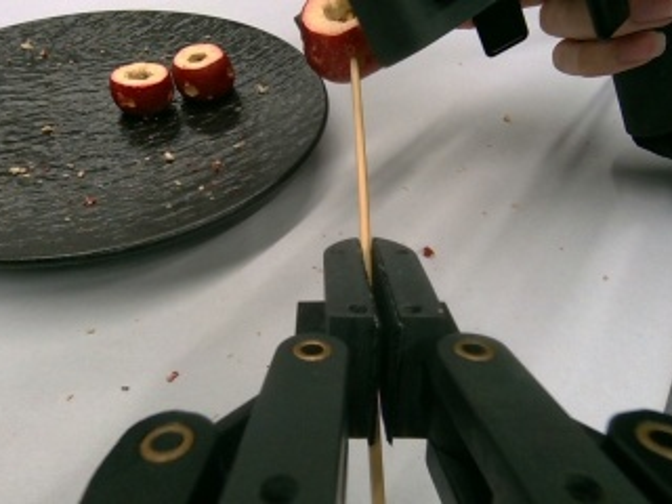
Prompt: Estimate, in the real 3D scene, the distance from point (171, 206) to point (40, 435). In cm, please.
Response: Close to 8.5 centimetres.

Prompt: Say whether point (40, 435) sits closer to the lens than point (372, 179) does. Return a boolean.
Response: True

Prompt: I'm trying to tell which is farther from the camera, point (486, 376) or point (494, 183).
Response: Point (494, 183), it's more distant.

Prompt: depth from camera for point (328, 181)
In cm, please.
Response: 21.3 centimetres.

